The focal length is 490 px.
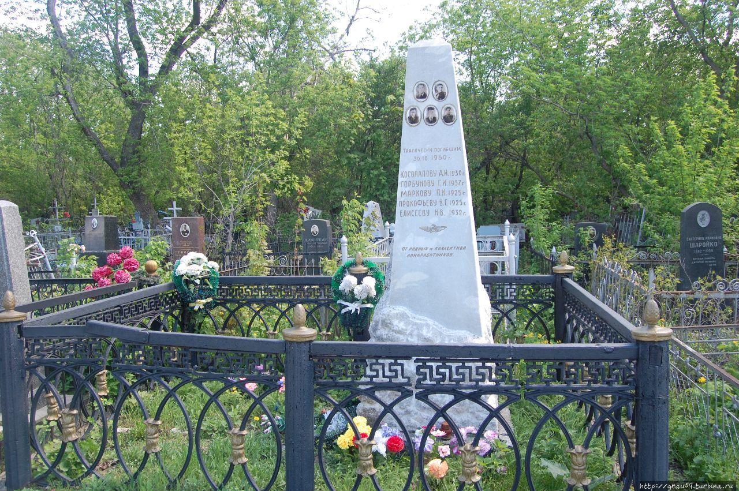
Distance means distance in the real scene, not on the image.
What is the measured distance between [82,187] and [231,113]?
15.7 m

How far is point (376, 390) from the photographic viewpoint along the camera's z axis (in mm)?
2611

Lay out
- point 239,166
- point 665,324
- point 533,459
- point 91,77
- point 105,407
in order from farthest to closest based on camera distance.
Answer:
point 91,77 > point 239,166 > point 665,324 > point 105,407 > point 533,459

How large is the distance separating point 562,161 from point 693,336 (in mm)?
13509

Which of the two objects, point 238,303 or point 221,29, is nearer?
point 238,303

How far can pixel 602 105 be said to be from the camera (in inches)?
573

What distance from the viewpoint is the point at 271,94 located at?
1784 centimetres

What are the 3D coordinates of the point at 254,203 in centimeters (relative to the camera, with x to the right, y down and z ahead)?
(-351, -127, 1502)

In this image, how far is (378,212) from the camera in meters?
15.4

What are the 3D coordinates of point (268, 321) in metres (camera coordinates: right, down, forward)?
(-1.34, 1.00, 6.48)

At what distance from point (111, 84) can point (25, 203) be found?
14.1 metres

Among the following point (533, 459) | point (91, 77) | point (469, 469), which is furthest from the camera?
point (91, 77)

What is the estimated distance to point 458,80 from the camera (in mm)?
20266

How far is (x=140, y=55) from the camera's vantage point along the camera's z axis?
16.9 meters

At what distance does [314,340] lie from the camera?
270cm

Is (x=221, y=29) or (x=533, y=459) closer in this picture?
(x=533, y=459)

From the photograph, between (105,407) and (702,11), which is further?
(702,11)

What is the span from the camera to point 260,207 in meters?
13.7

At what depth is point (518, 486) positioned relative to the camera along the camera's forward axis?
3.13 meters

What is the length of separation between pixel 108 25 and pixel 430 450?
58.4 feet

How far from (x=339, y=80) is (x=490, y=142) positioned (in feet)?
20.5

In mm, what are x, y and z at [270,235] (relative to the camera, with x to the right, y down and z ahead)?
(-3426, -360, 16984)

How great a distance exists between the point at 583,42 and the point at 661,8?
8.00 feet
